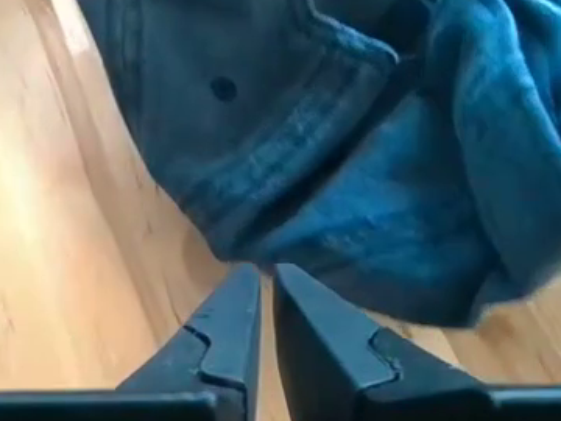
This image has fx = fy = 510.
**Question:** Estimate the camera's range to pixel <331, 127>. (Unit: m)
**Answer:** 0.165 metres

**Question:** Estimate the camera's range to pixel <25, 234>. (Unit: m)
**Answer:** 0.197 metres

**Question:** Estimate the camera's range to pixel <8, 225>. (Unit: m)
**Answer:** 0.198 metres

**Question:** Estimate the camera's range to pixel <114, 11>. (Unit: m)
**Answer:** 0.163 metres

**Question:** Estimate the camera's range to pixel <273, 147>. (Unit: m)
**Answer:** 0.165 metres

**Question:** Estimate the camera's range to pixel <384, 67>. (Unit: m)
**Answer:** 0.166 metres

